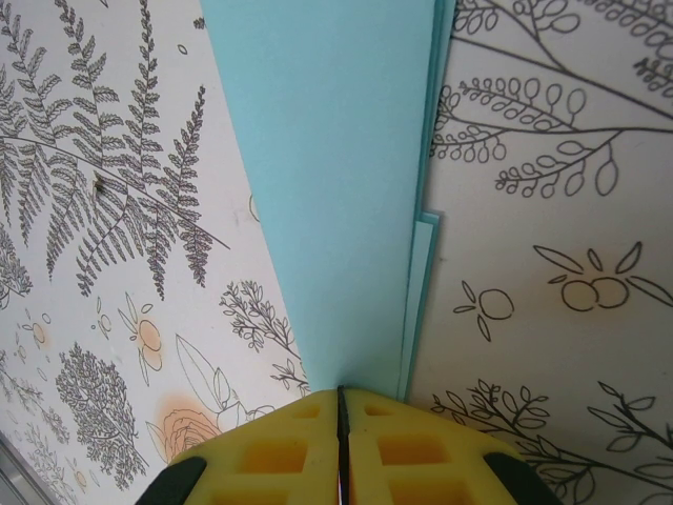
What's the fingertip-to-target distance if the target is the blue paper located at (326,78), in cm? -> approx. 7.0cm
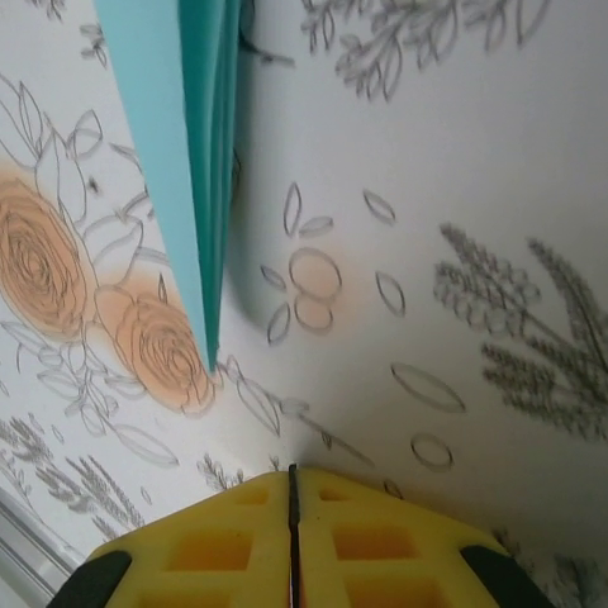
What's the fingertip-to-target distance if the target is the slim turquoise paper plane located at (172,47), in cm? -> approx. 7.6cm
